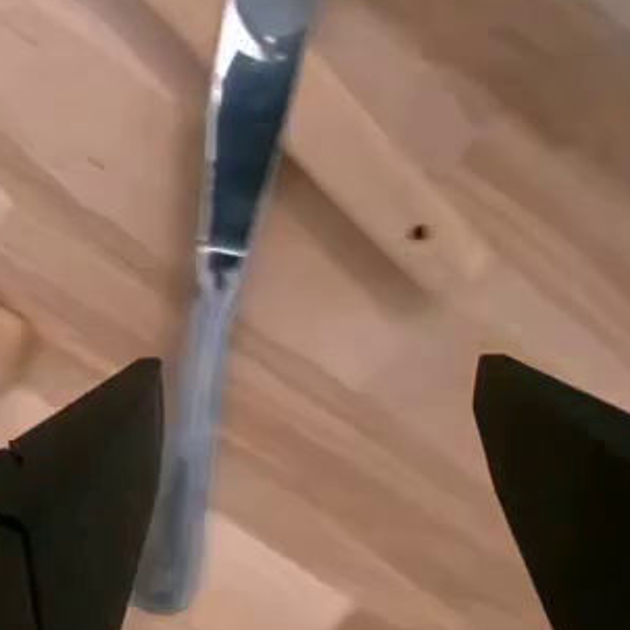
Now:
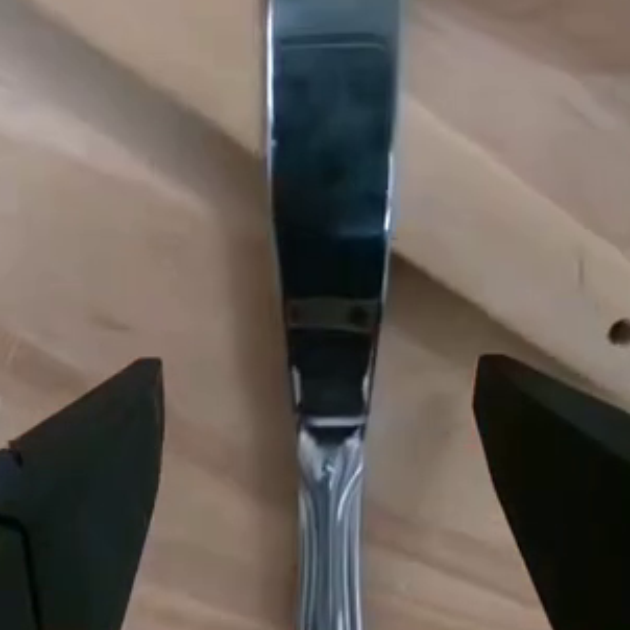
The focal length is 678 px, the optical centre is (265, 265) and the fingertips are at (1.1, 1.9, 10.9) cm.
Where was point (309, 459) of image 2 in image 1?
[203, 281]
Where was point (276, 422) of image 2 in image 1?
[185, 252]
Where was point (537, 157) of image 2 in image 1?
[392, 112]
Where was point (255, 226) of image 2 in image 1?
[196, 118]
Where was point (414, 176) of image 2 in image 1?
[306, 108]
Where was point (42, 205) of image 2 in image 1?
[65, 71]
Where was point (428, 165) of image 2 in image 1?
[318, 102]
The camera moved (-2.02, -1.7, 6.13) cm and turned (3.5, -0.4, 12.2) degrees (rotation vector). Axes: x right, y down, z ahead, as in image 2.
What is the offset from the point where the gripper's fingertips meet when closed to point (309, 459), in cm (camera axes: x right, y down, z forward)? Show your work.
In image 1: (203, 281)
Lens distortion: small
Corrected for the turn = (203, 281) rotated by (-3.5, 0.4, -12.2) degrees = (217, 335)
Shift in y = 335 - 459 = -124 px
Pixels from centre = 335 - 265 = 70 px
Depth = (focal length * move down - pixels from centre * move ahead) / shift = (678 * (-1.7) - 70 * 6.13) / (-124) = (-1152.6 - 429.1) / (-124) = -1581.7 / (-124) = 12.8 cm
Right of the camera = (x - centre x) * depth / focal length = (309 - 265) * 12.8 / 678 = 0.8 cm
Down from the camera = (y - centre y) * depth / focal length = (459 - 265) * 12.8 / 678 = 3.7 cm
Offset = (right, down, depth) - fingertips = (0.8, 3.7, 12.8) - (1.1, 1.9, 10.9) = (-0.3, 1.8, 1.9) cm
Between the fingers? no
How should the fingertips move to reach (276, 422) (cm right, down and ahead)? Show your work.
In image 1: (185, 252)
Lens distortion: small
Corrected for the turn = (185, 252) rotated by (-3.5, 0.4, -12.2) degrees = (193, 310)
Shift in y = 310 - 422 = -112 px
Pixels from centre = 310 - 265 = 45 px
Depth = (focal length * move down - pixels from centre * move ahead) / shift = (678 * (-1.7) - 45 * 6.13) / (-112) = (-1152.6 - 275.85) / (-112) = -1428.45 / (-112) = 12.8 cm
Right of the camera = (x - centre x) * depth / focal length = (276 - 265) * 12.8 / 678 = 0.2 cm
Down from the camera = (y - centre y) * depth / focal length = (422 - 265) * 12.8 / 678 = 3.0 cm
Offset = (right, down, depth) - fingertips = (0.2, 3.0, 12.8) - (1.1, 1.9, 10.9) = (-0.9, 1.1, 1.9) cm
Between the fingers? maybe
